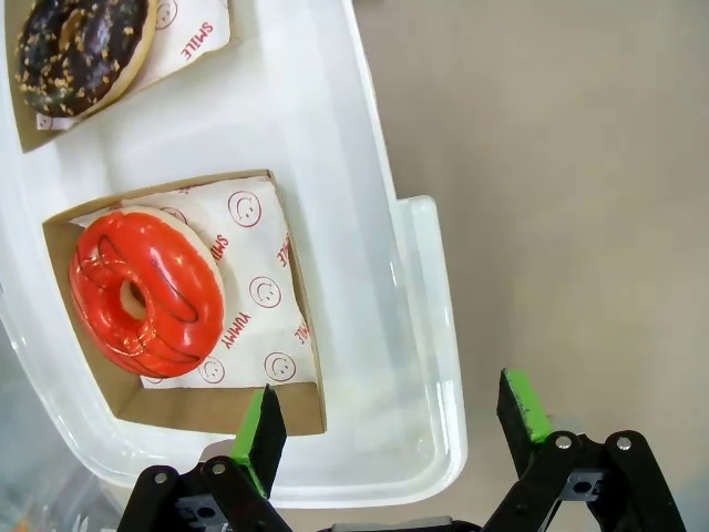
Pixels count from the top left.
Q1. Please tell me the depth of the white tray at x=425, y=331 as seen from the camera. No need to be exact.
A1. Approximately 179mm.

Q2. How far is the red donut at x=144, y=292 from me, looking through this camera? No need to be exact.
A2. Approximately 171mm.

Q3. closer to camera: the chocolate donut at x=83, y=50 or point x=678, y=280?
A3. The chocolate donut at x=83, y=50.

